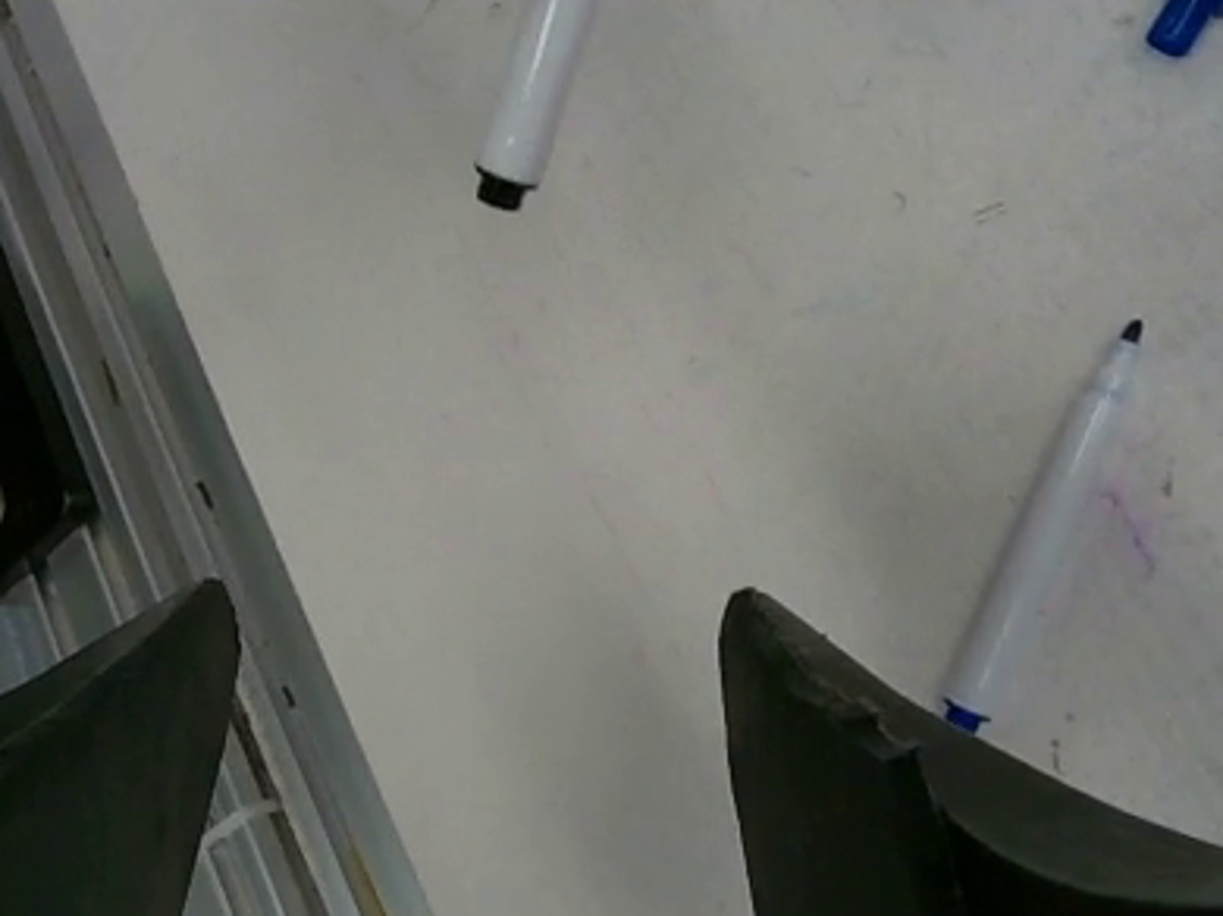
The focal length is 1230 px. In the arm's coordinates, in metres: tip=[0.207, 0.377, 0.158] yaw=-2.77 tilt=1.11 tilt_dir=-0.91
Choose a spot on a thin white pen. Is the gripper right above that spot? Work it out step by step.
Thin white pen: at (1045, 525)
Spot straight below the gripper: (823, 638)
Error right in the image ≈ 0.047 m
Error up in the image ≈ 0.022 m
Image right, in the arm's axes = (cos(yaw), sin(yaw)) = (cos(-2.77), sin(-2.77)) = (-0.932, -0.363)
Image up, in the arm's axes = (-sin(yaw), cos(yaw)) = (0.363, -0.932)
Move = error right × image right + error up × image up = 0.047 × (-0.932, -0.363) + 0.022 × (0.363, -0.932) = (-0.036, -0.038) m
New position = tip + move = (0.207, 0.377) + (-0.036, -0.038) = (0.171, 0.339) m
Distance to move = √((-0.036)² + (-0.038)²) = 0.052 m
Lined up (within 0.02 m)? 0.052 ≥ 0.02, so no
